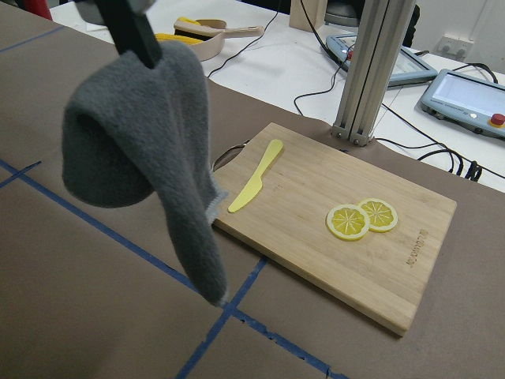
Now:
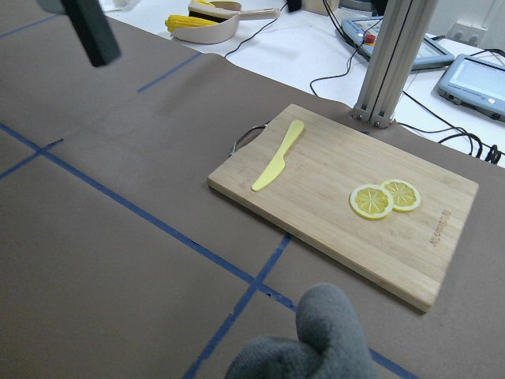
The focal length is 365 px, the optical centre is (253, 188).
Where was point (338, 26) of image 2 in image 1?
[323, 42]
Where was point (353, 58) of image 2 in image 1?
[337, 75]
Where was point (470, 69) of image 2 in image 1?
[453, 84]
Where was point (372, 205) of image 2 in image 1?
[349, 226]
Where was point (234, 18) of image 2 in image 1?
[219, 36]
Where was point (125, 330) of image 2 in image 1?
[94, 360]
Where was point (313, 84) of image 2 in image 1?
[297, 100]
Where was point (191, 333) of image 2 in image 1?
[161, 363]
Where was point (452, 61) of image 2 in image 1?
[435, 76]
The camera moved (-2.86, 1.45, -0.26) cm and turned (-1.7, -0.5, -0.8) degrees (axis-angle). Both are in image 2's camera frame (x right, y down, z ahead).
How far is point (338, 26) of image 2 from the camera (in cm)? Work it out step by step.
Same point in image 1: (323, 42)
Lens distortion: small
Corrected for the turn = (323, 42) rotated by (1.7, 0.5, 0.8) degrees = (329, 30)
Parallax in x = 329 - 338 = -9 px, too small to triangulate
Depth by eye ~ 115.2 cm
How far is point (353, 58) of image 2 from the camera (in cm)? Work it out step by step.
Same point in image 1: (337, 75)
Lens distortion: small
Corrected for the turn = (337, 75) rotated by (1.7, 0.5, 0.8) degrees = (343, 64)
Parallax in x = 343 - 353 = -10 px
Pixels from centre = 343 - 253 = 90 px
Depth = (focal length * move right - pixels from centre * move ahead) / parallax = (365 * (-2.86) - 90 * (-0.26)) / (-10) = (-1043.9 - (-23.4)) / (-10) = -1020.5 / (-10) = 102.0 cm
